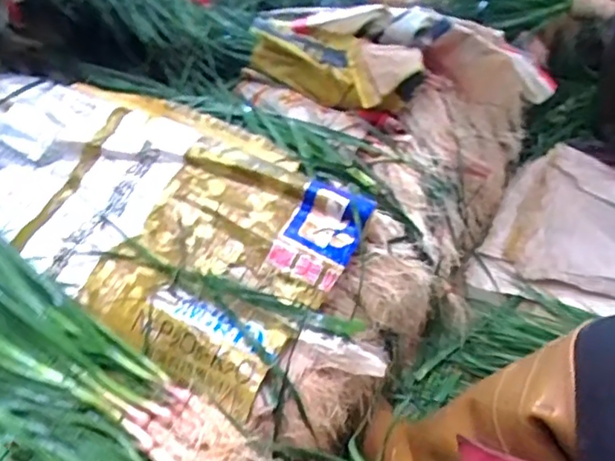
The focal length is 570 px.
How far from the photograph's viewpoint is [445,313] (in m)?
1.08

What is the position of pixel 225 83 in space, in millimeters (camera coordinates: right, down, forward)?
(-163, -292, 1124)

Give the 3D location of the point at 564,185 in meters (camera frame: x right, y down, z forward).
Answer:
(0.653, -0.114, 1.489)

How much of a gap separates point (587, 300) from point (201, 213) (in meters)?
0.81

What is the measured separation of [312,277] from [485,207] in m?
0.78

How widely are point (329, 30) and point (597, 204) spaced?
2.666 ft

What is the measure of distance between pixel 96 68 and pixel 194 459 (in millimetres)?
688

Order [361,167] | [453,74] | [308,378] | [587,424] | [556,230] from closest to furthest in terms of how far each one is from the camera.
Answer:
1. [587,424]
2. [308,378]
3. [361,167]
4. [453,74]
5. [556,230]

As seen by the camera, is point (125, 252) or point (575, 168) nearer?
point (125, 252)

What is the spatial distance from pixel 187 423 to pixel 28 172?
0.45m

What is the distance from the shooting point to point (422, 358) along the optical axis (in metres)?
1.01

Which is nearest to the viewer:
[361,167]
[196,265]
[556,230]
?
[196,265]

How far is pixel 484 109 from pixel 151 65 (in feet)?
2.14

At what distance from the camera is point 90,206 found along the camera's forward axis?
78.5cm

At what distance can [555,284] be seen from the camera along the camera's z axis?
1168 millimetres

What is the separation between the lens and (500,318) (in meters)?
1.02

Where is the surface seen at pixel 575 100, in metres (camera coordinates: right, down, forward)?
(0.760, -0.368, 1.662)

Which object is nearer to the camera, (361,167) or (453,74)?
(361,167)

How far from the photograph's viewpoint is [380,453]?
0.77m

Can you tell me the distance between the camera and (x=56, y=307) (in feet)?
2.15

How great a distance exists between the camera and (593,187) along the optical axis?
1.52 metres

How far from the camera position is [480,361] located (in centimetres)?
99.9

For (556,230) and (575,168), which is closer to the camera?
(556,230)
